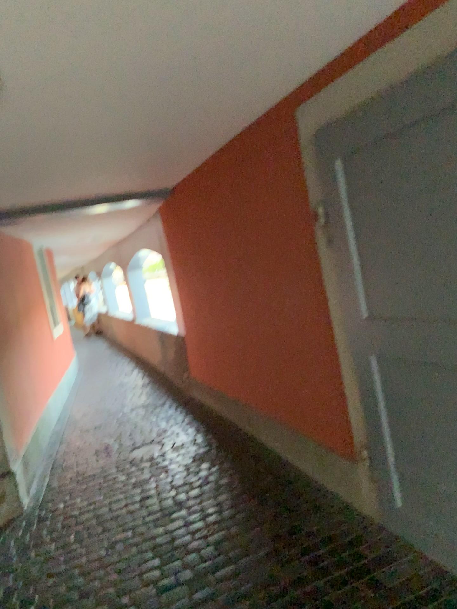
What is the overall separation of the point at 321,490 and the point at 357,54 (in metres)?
2.22

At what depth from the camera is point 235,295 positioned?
355 centimetres

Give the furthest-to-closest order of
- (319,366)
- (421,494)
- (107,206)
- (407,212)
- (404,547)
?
1. (107,206)
2. (319,366)
3. (404,547)
4. (421,494)
5. (407,212)

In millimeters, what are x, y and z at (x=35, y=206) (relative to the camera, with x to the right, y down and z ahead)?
(-1461, -693, 3852)

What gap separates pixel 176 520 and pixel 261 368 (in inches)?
43.2

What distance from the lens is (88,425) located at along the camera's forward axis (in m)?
4.80

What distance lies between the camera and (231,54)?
5.82 feet

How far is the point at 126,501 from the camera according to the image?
10.4ft

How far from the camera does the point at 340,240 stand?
223 centimetres

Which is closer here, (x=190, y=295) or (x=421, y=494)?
(x=421, y=494)

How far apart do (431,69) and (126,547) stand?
2.58 meters

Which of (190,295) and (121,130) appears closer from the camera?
(121,130)

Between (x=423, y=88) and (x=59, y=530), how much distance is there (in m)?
2.93

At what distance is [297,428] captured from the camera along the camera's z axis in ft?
10.2

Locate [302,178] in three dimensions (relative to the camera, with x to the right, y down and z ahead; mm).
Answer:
(360, -574, 2426)

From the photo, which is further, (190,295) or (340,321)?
(190,295)

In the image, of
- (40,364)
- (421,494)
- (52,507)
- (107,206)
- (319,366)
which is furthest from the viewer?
(40,364)

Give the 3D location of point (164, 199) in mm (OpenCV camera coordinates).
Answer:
(-584, -907, 4676)

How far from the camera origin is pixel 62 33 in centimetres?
139

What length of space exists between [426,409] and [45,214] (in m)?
3.35

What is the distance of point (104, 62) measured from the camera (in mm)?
1625

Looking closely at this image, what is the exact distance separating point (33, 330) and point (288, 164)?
10.9 ft

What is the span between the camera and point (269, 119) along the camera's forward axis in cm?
263
